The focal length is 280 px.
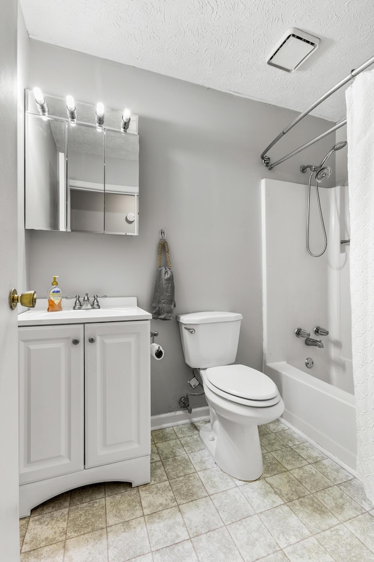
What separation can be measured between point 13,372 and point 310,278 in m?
2.15

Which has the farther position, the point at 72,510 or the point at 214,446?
the point at 214,446

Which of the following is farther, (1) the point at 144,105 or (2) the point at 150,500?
(1) the point at 144,105

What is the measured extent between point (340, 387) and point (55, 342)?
213 cm

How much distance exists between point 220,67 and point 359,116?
3.31 feet

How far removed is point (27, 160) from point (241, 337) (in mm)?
1750

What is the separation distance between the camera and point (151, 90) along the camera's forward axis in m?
1.86

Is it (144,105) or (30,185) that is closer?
(30,185)

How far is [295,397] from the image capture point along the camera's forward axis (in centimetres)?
185

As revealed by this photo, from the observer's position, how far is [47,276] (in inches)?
64.0

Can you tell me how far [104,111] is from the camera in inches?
65.2

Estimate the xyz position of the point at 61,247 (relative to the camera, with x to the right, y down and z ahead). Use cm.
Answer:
(-74, -19, 165)

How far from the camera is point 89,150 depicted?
5.37ft

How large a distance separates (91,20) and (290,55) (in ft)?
3.82

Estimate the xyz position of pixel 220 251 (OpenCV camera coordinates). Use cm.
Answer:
(24, -21, 204)

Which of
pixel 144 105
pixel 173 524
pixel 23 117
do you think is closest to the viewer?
pixel 173 524

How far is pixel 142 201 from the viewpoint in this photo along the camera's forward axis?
1833 mm

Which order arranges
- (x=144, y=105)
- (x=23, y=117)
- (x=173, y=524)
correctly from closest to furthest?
(x=173, y=524) < (x=23, y=117) < (x=144, y=105)

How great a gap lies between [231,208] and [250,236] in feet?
0.85

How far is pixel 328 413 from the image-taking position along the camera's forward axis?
1610mm

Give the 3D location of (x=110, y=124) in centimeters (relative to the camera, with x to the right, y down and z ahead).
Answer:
(-46, -93, 169)

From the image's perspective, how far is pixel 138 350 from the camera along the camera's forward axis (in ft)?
4.43

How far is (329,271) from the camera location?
7.72ft
